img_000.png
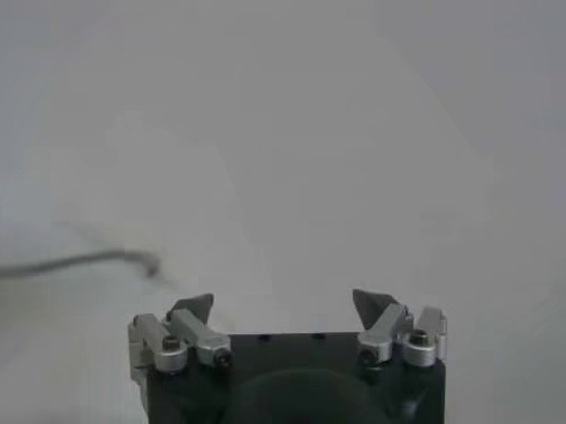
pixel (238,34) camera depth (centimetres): 36.7
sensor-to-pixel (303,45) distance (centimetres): 34.7
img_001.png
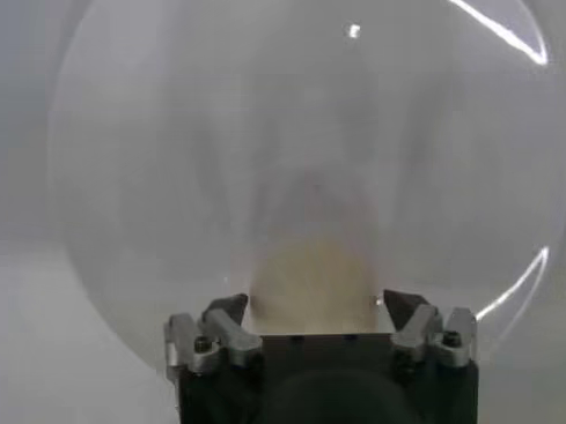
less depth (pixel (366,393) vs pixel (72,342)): pixel (366,393)
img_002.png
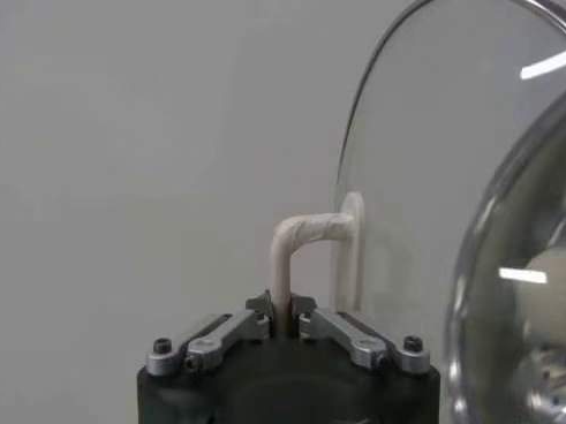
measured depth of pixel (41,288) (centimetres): 50.6
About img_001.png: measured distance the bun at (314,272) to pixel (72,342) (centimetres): 16.6
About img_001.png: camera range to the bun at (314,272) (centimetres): 24.7
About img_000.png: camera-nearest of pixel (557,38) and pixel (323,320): pixel (557,38)
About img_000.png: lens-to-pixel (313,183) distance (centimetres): 37.5
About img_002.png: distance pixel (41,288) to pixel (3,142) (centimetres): 22.2
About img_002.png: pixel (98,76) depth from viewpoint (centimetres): 52.8
